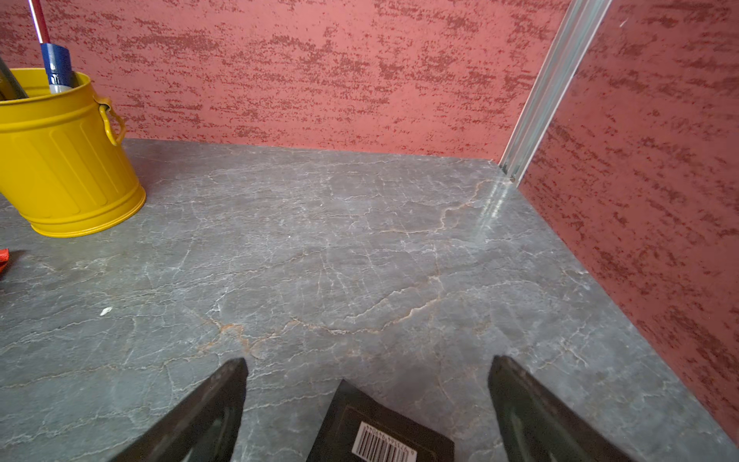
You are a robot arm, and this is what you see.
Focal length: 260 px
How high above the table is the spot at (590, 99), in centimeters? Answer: 11.7
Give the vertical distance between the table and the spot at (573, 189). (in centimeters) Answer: 1.8
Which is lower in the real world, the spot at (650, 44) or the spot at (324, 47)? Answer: spot at (324, 47)
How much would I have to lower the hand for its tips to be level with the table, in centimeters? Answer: 9.4
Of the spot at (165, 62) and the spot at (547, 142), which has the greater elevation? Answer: spot at (165, 62)
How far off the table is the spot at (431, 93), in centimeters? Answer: 8.6
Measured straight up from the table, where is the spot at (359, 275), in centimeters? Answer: 0.0
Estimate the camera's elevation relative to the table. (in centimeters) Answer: 19.3
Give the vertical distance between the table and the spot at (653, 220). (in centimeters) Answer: 4.7
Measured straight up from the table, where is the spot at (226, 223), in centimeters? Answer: 0.0
